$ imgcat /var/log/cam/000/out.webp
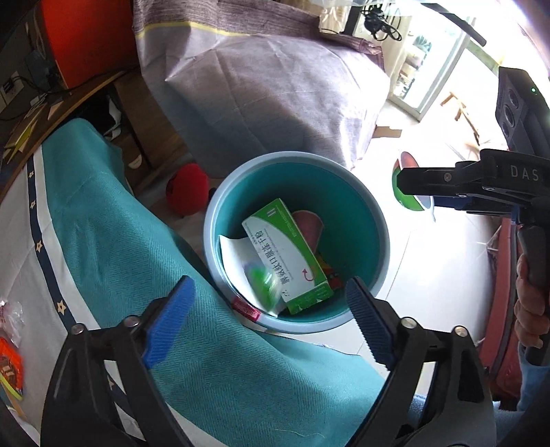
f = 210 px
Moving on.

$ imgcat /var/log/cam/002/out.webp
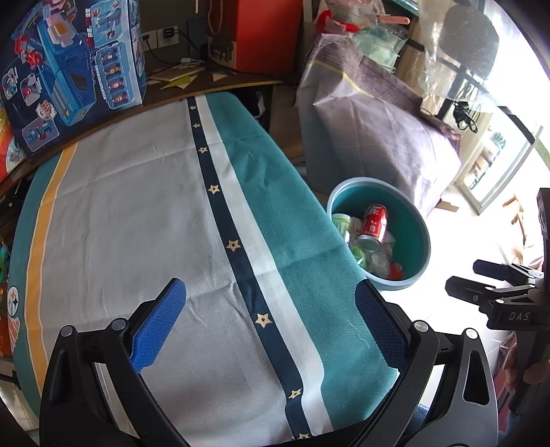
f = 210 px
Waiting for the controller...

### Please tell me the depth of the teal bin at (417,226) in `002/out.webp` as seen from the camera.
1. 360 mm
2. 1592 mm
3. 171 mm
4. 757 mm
1

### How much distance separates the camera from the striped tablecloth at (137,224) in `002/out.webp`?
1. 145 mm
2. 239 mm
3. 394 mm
2

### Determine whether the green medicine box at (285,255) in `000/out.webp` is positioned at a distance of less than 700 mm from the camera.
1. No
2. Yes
2

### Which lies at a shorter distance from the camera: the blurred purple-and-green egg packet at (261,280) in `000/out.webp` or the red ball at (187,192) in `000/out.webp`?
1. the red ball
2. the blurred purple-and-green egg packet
2

